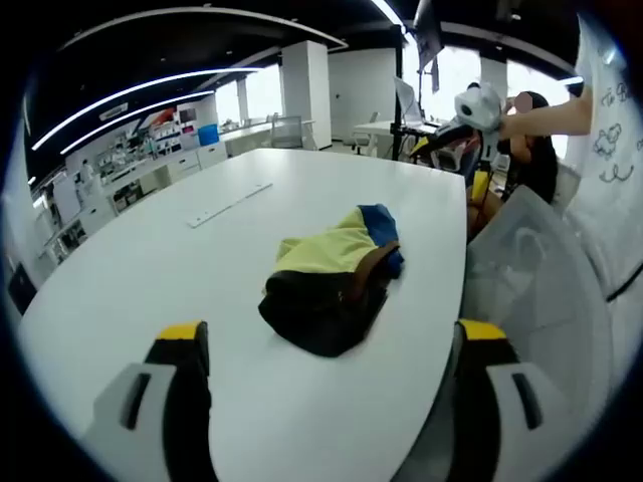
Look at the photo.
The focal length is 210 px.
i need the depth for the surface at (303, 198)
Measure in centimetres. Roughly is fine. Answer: about 56 centimetres
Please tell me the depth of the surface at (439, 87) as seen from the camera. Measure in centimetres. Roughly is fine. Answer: about 124 centimetres
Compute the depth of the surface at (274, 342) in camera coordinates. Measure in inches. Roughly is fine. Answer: about 9 inches
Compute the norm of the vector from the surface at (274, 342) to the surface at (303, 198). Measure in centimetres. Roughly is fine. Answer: about 40 centimetres
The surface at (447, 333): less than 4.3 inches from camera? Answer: no
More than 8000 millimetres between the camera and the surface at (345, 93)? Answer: no
